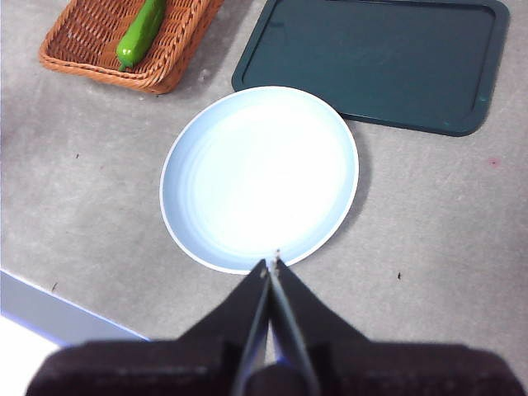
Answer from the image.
Input: Which side of the image has the dark green rectangular tray @ 376,62 in it, left or right?
[A] left [B] right
Output: B
Input: Rotate the picture 90 degrees anticlockwise: which edge, top or bottom, is the dark green rectangular tray @ 376,62 now closer to?
[A] bottom [B] top
Output: B
